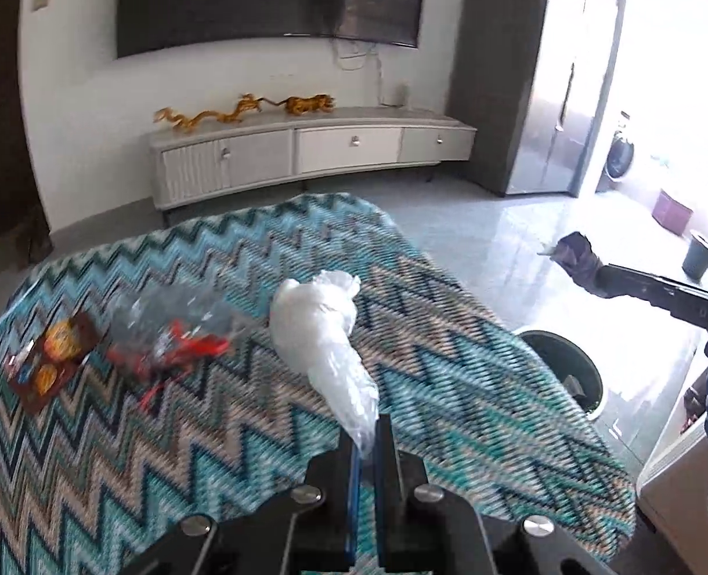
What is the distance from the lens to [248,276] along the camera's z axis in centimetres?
40.7

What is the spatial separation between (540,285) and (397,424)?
4.208 ft

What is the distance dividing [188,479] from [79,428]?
0.123 metres

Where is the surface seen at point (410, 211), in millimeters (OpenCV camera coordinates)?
(271, -371, 1694)

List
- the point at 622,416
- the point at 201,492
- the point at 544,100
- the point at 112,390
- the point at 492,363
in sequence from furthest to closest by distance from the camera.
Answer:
the point at 544,100, the point at 622,416, the point at 492,363, the point at 112,390, the point at 201,492

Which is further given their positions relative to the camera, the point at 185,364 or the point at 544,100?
the point at 544,100

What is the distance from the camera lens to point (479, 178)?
7.025 feet

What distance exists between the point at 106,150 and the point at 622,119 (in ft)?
12.670

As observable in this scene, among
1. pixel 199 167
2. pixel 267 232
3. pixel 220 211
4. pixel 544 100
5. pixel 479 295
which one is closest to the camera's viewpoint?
pixel 267 232

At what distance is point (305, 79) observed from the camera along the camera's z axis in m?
1.605

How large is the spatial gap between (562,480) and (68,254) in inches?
72.19

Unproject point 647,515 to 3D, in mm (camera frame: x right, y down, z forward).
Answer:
(634, 463, 443)

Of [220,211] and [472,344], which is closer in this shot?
[472,344]

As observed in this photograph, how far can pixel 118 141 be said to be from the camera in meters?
1.266

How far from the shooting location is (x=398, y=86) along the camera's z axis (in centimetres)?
190.0

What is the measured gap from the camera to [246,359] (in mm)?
307

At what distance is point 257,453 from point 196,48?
66.40 inches

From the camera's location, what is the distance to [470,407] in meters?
0.281

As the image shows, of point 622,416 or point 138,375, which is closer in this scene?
point 138,375

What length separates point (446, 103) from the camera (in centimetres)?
214.8

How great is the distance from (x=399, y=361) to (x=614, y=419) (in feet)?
3.035

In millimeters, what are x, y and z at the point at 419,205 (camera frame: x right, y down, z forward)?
(331, -424, 1770)

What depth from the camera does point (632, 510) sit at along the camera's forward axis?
0.192 m
